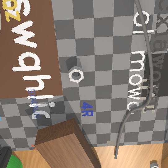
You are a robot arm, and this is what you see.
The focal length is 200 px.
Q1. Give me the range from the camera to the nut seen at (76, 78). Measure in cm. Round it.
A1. 18 cm from the camera.

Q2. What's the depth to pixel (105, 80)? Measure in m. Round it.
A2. Somewhere near 0.19 m.

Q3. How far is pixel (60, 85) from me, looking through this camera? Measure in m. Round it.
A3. I'd say 0.19 m.

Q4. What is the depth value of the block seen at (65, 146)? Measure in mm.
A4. Maybe 203 mm.

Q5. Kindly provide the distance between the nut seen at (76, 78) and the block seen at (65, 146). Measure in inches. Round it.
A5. Around 3 in, point to point.

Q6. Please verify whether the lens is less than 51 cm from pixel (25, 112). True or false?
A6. true

